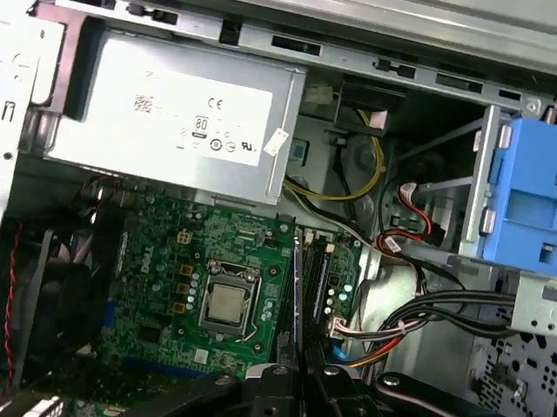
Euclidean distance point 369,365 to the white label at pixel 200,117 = 24 cm
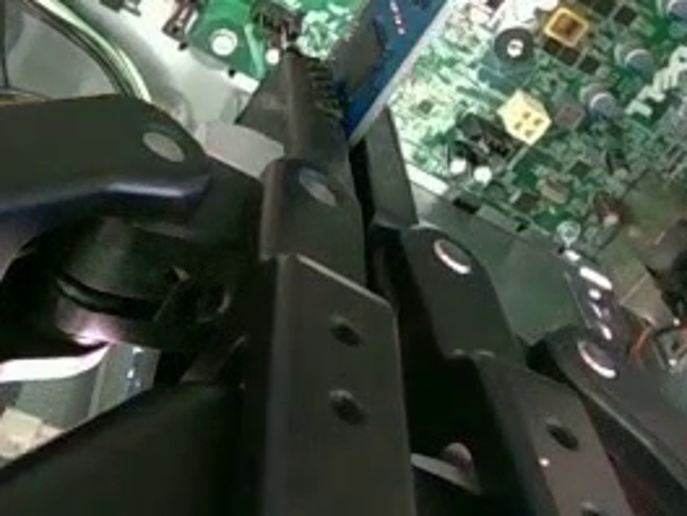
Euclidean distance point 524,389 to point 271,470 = 4 cm
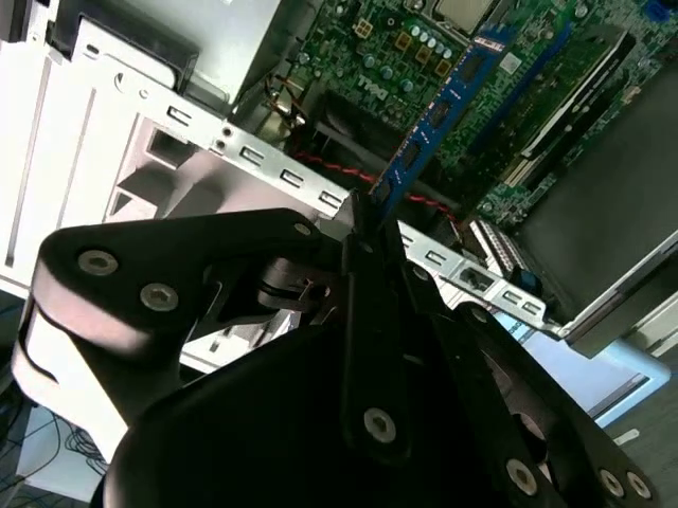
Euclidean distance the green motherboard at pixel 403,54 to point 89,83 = 22 cm
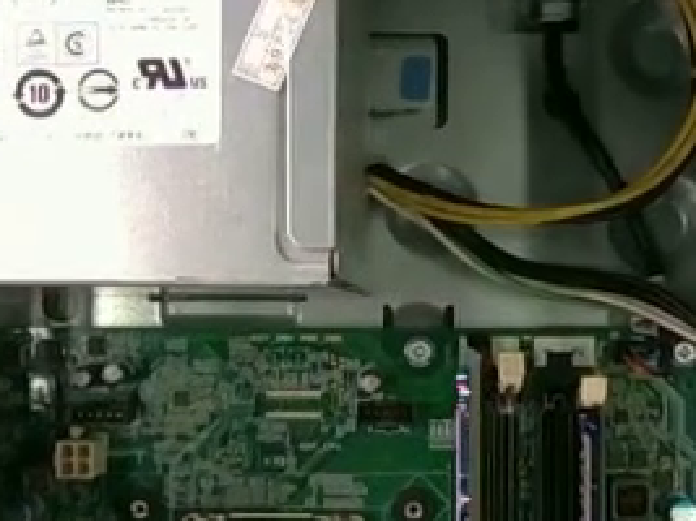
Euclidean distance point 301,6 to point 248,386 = 16 cm
